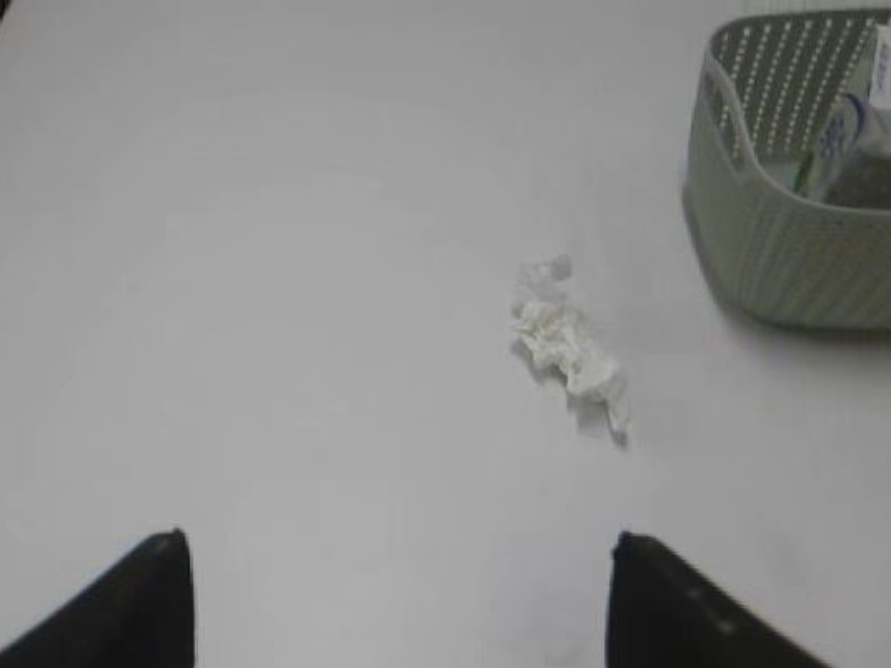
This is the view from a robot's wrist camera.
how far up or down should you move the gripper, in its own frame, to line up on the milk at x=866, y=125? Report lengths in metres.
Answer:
Up 0.047 meters.
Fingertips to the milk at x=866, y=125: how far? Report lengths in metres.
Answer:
Approx. 0.365 meters.
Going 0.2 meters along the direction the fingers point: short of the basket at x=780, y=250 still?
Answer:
Yes.
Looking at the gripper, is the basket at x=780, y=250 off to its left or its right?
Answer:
Right.
